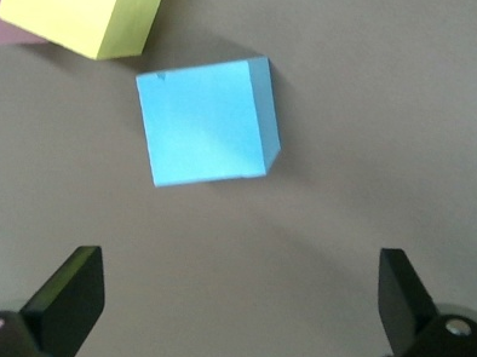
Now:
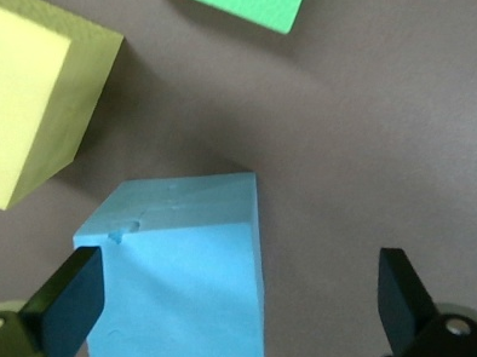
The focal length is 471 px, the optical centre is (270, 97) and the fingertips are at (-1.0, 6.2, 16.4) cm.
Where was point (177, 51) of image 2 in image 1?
out of view
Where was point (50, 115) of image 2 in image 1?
[121, 1]
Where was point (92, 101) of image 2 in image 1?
[153, 7]
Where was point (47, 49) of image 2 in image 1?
out of view
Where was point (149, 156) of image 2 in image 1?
[194, 50]
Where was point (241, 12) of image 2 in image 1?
out of view
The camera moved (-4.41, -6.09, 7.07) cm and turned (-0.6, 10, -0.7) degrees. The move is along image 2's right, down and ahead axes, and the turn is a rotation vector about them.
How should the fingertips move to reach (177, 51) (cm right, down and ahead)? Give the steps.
In image 1: out of view, so can't triangulate
Depth by eye ≈ 20.6 cm
Right of the camera = (x - centre x) * depth / focal length = (177 - 270) * 20.6 / 471 = -4.1 cm
Down from the camera = (y - centre y) * depth / focal length = (51 - 97) * 20.6 / 471 = -2.0 cm
From the fingertips = (right, down, depth) - fingertips = (-4.1, -2.0, 20.6) - (-1.0, 6.2, 16.4) = (-3.1, -8.2, 4.2) cm
Between the fingers? no
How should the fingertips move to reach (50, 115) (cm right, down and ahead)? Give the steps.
In image 1: (121, 1)
Lens distortion: small
Corrected for the turn = (121, 1) rotated by (0.6, -10, 0.7) degrees = (25, -14)
Parallax in y = -14 - 115 = -129 px
Pixels from centre = -14 - 97 = -111 px
Depth = (focal length * move down - pixels from centre * move ahead) / parallax = (471 * (-6.09) - (-111) * 7.07) / (-129) = (-2868.39 - (-784.77)) / (-129) = -2083.62 / (-129) = 16.2 cm
Right of the camera = (x - centre x) * depth / focal length = (50 - 270) * 16.2 / 471 = -7.6 cm
Down from the camera = (y - centre y) * depth / focal length = (115 - 97) * 16.2 / 471 = 0.6 cm
From the fingertips = (right, down, depth) - fingertips = (-7.6, 0.6, 16.2) - (-1.0, 6.2, 16.4) = (-6.6, -5.6, -0.2) cm
Between the fingers? no
